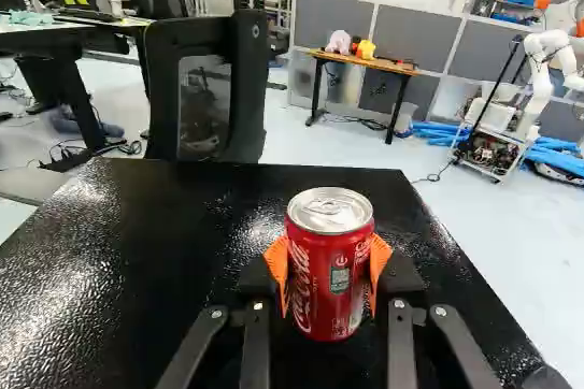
the red drink can at [329, 254] width ... 0.046 metres
object length the red drink can at [329, 254] ... 0.109 metres
3D dist the red drink can at [329, 254] to the black office chair at [205, 83] ... 0.507 metres
